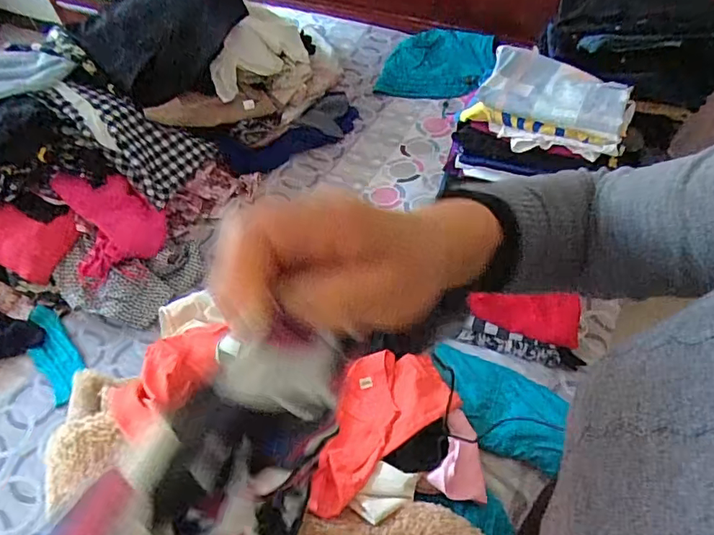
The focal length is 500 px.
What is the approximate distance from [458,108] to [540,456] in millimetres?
943

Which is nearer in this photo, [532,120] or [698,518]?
[698,518]

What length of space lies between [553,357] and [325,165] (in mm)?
739

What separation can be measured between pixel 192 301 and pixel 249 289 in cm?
83.8

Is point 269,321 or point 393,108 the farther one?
point 393,108

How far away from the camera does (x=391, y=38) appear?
1610 mm

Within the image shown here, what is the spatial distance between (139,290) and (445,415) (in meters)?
0.679

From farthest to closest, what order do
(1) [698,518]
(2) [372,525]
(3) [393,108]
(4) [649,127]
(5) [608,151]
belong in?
(3) [393,108]
(4) [649,127]
(5) [608,151]
(2) [372,525]
(1) [698,518]

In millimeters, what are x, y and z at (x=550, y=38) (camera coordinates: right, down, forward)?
(366, -432, 934)

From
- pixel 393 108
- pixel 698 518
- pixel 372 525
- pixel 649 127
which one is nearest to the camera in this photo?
pixel 698 518

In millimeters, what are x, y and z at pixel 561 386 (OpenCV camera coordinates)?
(375, 217, 915)

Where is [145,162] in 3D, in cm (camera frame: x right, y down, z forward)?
(-46.9, -23.4, 113.8)

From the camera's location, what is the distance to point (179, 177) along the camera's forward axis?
117.8cm

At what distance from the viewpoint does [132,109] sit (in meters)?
1.164

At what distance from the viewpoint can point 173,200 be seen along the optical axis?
1.182 m

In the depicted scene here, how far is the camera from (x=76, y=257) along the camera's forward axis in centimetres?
107.9

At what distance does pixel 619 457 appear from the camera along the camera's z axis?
0.211 m

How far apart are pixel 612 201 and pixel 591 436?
17.6 cm

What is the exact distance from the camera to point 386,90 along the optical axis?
1.544 meters

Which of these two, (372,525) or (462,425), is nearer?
(372,525)

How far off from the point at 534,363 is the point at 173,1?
1.104 meters

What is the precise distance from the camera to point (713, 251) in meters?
0.275

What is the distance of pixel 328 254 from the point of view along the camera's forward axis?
19.4 cm
